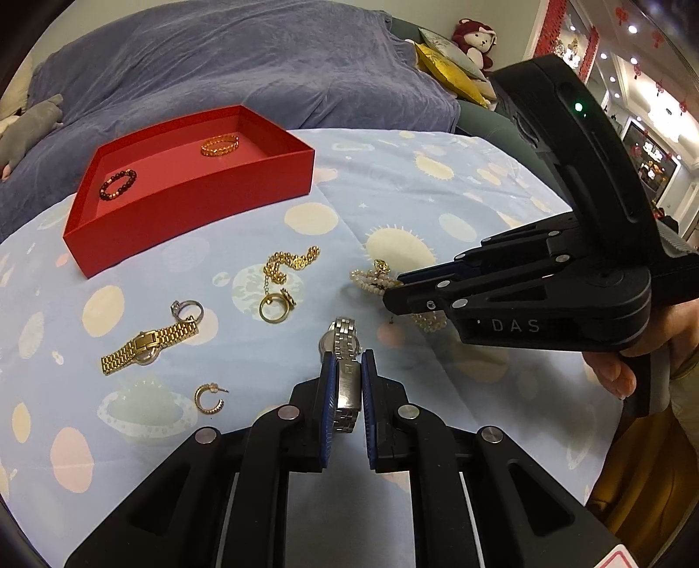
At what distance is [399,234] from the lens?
0.806 ft

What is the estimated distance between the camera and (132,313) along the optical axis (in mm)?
145

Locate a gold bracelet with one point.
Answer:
[219, 145]

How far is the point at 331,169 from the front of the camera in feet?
0.984

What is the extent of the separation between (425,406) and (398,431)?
0.089 meters

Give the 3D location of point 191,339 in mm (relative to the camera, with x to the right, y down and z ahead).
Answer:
(-100, 28, 147)

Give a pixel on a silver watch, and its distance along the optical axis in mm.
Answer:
[344, 339], 155 mm

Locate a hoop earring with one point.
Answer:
(210, 398)

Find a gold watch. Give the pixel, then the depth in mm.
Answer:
[149,345], 131 mm

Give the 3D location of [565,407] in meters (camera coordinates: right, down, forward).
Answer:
(0.177, 0.094, 0.157)

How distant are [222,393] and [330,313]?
86 mm

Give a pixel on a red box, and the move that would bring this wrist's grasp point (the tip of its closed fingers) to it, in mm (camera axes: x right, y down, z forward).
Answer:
[188,210], offset (-133, -103, 55)

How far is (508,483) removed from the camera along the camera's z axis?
0.041 m

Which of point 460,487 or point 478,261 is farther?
point 478,261

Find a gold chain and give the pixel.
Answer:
[291,262]

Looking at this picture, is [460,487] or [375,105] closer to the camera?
[460,487]

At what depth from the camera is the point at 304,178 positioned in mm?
241

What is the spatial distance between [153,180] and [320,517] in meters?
0.367

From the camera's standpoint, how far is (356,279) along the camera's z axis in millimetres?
191

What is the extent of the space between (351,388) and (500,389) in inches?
4.90

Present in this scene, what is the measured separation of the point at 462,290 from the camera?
11.3cm

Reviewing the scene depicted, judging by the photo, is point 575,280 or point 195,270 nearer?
point 575,280

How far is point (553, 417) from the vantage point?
5.95 inches
